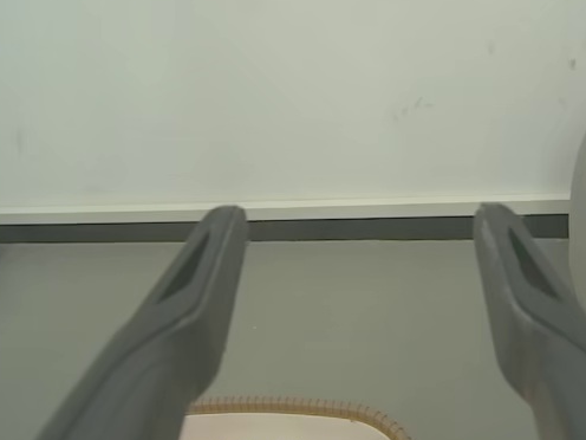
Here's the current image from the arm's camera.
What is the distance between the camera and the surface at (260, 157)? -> 77.6 cm
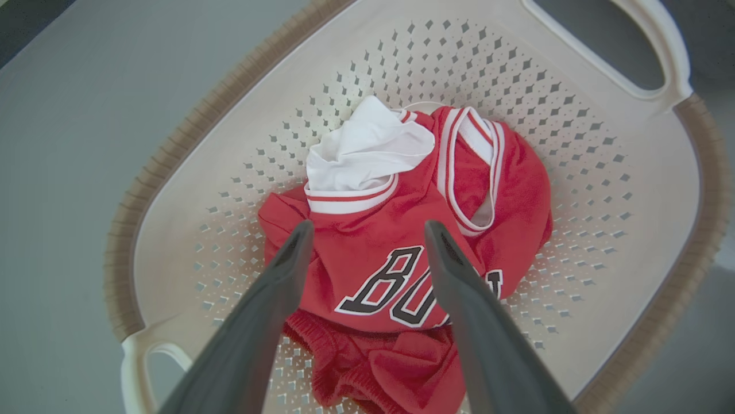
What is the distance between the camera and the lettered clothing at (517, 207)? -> 22.2 cm
